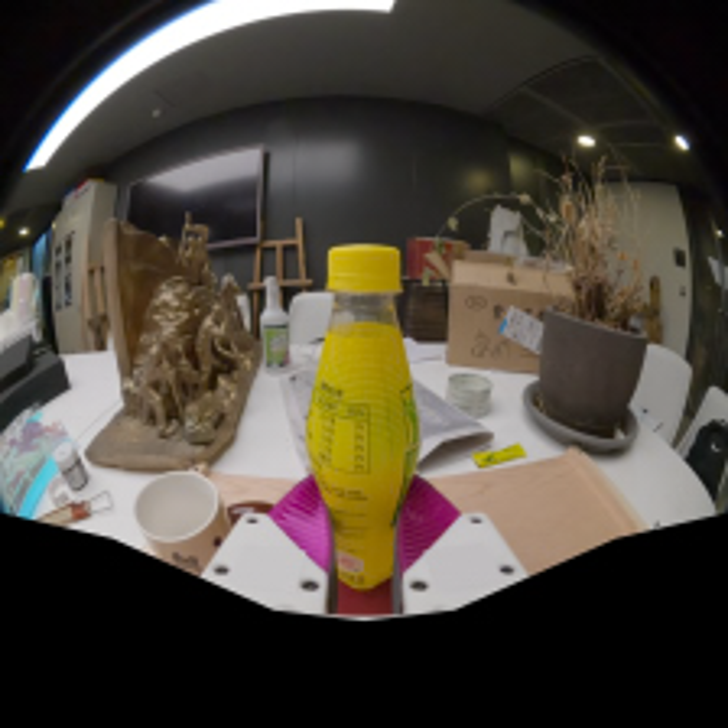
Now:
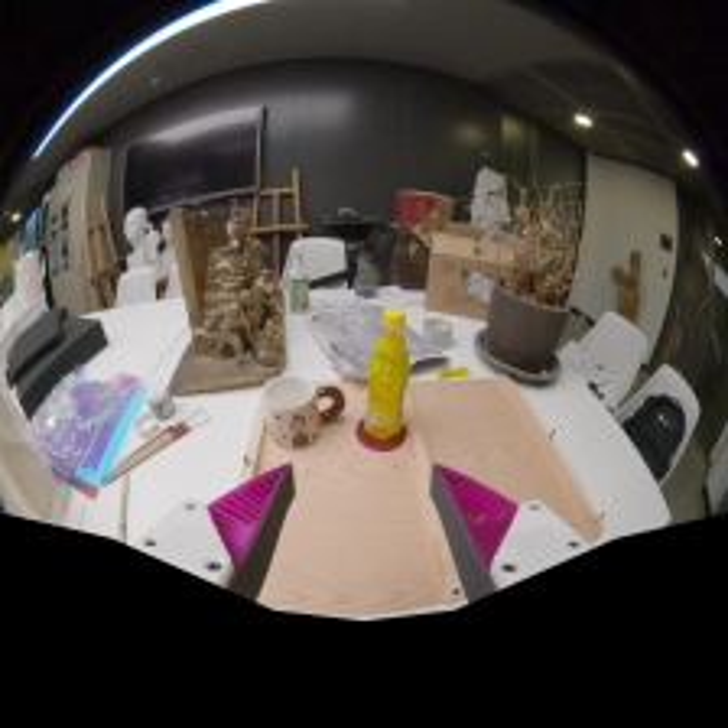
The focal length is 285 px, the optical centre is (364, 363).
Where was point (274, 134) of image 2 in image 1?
[277, 182]
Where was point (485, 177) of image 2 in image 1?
[500, 215]
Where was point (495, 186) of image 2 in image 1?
[511, 226]
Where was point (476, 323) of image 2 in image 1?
[519, 377]
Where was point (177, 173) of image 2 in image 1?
[177, 220]
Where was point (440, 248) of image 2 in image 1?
[463, 278]
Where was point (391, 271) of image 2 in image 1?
[405, 330]
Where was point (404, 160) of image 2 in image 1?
[413, 207]
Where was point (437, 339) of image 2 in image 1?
[469, 404]
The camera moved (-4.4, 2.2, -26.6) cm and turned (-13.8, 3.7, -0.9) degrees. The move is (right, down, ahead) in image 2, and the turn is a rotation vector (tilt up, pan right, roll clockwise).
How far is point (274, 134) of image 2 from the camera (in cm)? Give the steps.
Match in image 1: (277, 182)
Lens distortion: too large to triangulate
Depth by eye ~ 171.2 cm
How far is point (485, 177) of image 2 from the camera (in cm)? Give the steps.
Match in image 1: (500, 215)
Lens distortion: too large to triangulate
Depth by eye ~ 180.1 cm
